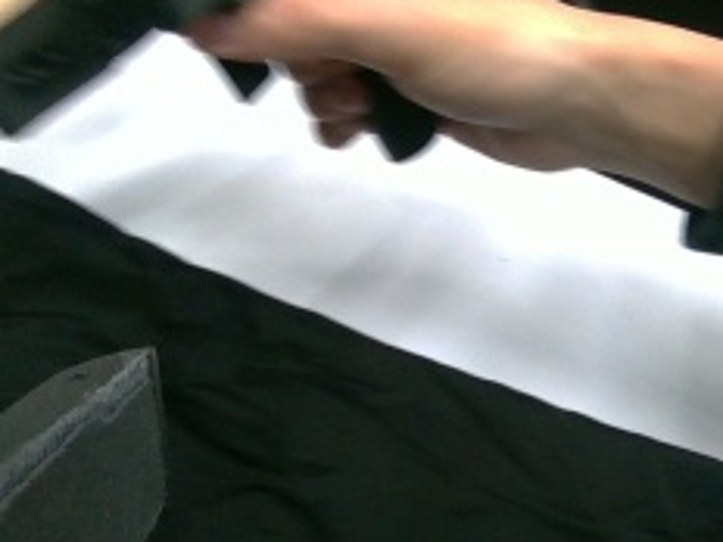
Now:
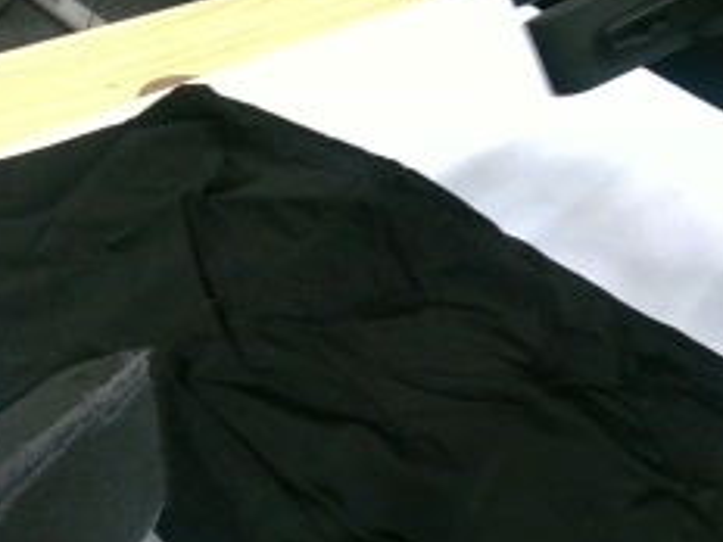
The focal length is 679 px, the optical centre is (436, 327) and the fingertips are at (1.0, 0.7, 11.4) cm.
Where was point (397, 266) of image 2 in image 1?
out of view
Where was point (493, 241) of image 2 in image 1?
[89, 241]
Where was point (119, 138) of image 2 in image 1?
out of view
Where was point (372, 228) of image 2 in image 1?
out of view
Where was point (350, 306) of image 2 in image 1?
out of view
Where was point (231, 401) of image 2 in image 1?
out of view
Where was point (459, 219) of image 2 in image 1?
[46, 221]
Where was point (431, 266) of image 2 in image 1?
[2, 273]
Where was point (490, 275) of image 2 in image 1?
[82, 277]
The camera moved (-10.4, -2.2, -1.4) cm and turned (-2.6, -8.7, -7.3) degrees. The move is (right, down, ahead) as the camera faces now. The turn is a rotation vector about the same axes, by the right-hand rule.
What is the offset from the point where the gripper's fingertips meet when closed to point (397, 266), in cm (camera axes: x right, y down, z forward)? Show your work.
Same point in image 1: out of view, so can't triangulate
Estimated depth ≈ 25.6 cm
Right of the camera = (x − centre x) × depth / focal length = (397 − 436) × 25.6 / 679 = -1.5 cm
Down from the camera = (y − centre y) × depth / focal length = (266 − 327) × 25.6 / 679 = -2.3 cm
From the fingertips = (right, down, depth) − fingertips = (-1.5, -2.3, 25.6) − (1.0, 0.7, 11.4) = (-2.5, -3.0, 14.2) cm
Between the fingers? no
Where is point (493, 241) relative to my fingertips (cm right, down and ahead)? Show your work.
Same point in image 1: (89, 241)
Lens distortion: small
Corrected for the turn = (89, 241) rotated by (2.6, 8.7, 7.3) degrees = (223, 181)
Disparity in x = 223 − 493 = -270 px
Pixels from centre = 223 − 436 = -213 px
Depth = (focal length × move right − pixels from centre × move ahead) / disparity = (679 × (-10.4) − (-213) × (-1.4)) / (-270) = (-7061.6 − 298.2) / (-270) = -7359.8 / (-270) = 27.3 cm
Right of the camera = (x − centre x) × depth / focal length = (493 − 436) × 27.3 / 679 = 2.3 cm
Down from the camera = (y − centre y) × depth / focal length = (241 − 327) × 27.3 / 679 = -3.5 cm
From the fingertips = (right, down, depth) − fingertips = (2.3, -3.5, 27.3) − (1.0, 0.7, 11.4) = (1.3, -4.2, 15.9) cm
Between the fingers? no
